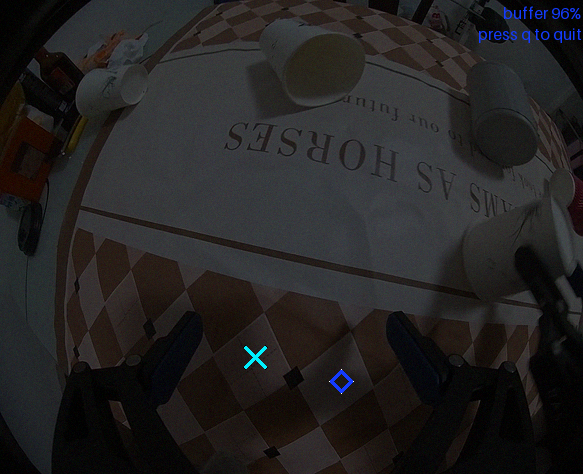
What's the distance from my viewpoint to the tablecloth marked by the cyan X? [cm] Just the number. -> 13.6
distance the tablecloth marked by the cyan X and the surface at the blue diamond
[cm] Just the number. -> 6.2
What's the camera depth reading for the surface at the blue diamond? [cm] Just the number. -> 13.2
